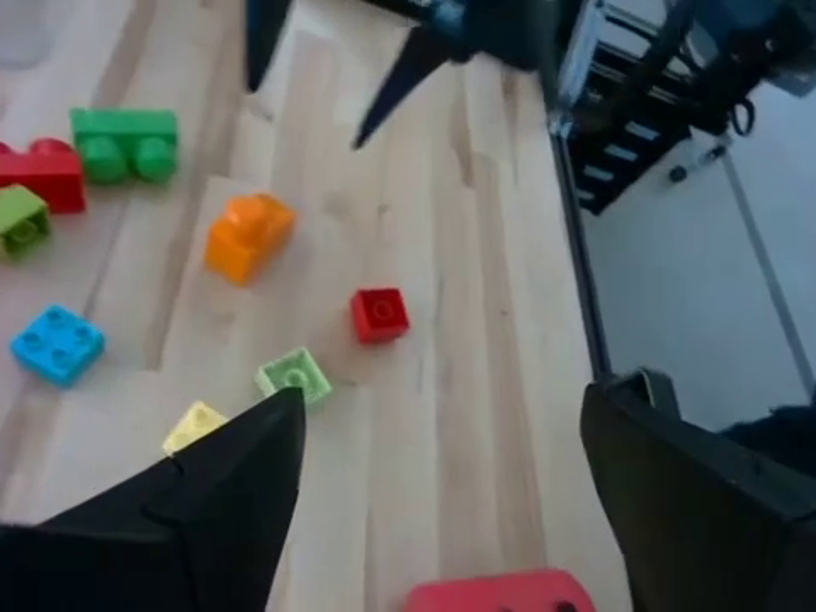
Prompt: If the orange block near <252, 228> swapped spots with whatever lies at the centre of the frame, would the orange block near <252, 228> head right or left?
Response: Right

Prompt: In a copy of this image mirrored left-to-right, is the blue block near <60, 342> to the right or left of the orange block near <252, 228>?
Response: Right

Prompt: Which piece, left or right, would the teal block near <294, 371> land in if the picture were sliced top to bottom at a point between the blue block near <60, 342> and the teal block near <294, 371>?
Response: Right

